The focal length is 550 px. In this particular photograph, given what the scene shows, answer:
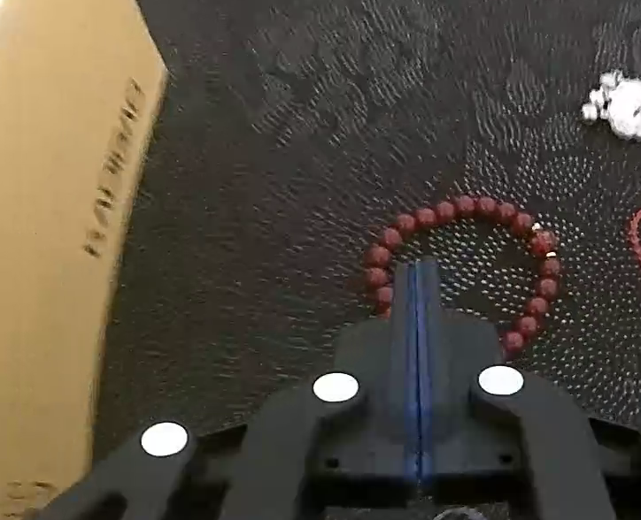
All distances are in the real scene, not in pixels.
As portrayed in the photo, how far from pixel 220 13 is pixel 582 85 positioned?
7.00 inches

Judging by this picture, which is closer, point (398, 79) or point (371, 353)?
point (371, 353)

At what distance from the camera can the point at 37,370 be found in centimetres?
15.2

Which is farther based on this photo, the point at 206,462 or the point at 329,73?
the point at 329,73

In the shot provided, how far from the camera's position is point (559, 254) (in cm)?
18.4

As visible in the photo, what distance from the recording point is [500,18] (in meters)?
0.226

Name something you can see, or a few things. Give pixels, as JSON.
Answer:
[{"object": "red bead bracelet", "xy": [467, 267]}]

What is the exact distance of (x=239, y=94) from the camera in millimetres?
228

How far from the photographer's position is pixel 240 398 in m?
0.183

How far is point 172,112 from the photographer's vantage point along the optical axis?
0.229m

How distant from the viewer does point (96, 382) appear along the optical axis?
18.7cm

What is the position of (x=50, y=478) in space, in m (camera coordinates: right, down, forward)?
(-0.089, 0.075, 0.152)

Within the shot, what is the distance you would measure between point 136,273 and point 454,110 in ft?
0.471

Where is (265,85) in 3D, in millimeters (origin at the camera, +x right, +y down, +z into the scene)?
(-25, -75, 228)

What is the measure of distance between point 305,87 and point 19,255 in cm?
13.8

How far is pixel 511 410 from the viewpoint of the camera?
7.7 centimetres

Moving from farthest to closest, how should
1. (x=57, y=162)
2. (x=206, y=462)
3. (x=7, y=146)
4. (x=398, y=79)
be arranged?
(x=398, y=79), (x=57, y=162), (x=7, y=146), (x=206, y=462)

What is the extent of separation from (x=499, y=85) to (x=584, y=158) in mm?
49
